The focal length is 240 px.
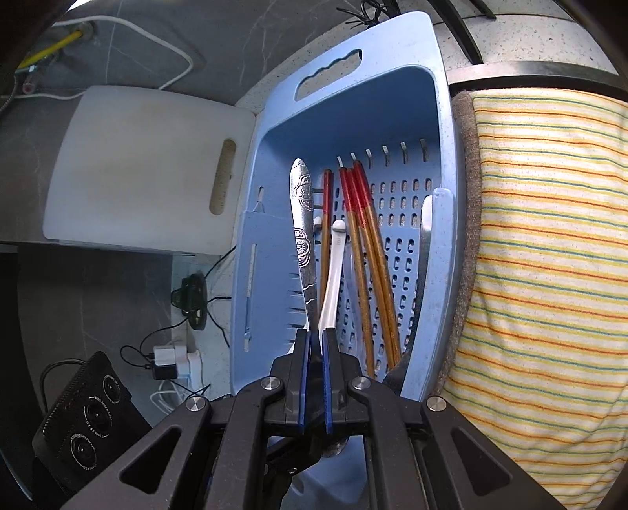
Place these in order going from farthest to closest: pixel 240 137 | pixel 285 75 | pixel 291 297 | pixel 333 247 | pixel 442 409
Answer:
pixel 240 137 → pixel 285 75 → pixel 291 297 → pixel 333 247 → pixel 442 409

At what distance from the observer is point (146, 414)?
0.497 m

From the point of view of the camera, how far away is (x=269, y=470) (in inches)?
3.14

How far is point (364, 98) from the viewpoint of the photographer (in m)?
0.125

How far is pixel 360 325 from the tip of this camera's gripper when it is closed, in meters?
0.076

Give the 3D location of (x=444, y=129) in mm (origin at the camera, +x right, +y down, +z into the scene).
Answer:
(53, -59, 76)

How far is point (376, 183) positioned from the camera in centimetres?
19.1

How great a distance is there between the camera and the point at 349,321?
0.676ft

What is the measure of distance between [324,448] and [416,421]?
0.054m

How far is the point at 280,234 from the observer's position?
229 millimetres

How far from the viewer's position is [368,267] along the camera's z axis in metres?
0.193

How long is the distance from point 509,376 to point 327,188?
0.214m

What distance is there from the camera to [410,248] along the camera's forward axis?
167mm

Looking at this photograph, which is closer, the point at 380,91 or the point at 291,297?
the point at 380,91

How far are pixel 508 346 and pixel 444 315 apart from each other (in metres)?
0.061

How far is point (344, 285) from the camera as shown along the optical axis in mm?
212

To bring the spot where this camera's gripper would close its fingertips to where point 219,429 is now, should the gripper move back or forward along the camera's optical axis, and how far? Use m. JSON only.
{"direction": "back", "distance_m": 0.066}

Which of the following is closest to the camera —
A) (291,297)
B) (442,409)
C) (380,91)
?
(442,409)

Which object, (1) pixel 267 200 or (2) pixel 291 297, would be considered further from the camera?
(2) pixel 291 297

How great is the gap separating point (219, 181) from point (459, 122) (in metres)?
0.369

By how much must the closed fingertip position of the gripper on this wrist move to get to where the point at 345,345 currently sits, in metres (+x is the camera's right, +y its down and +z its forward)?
(0.026, 0.028, 0.079)

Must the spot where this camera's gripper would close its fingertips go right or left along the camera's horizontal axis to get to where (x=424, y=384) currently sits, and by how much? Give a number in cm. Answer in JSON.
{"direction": "right", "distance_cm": 4.1}

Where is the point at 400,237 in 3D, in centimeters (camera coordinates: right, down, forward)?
(6.4, -2.6, 17.3)

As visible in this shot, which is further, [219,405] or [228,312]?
[228,312]

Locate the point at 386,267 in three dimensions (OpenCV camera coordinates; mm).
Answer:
(53, -4, 177)

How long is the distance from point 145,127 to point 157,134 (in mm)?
29

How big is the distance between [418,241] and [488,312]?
0.073m
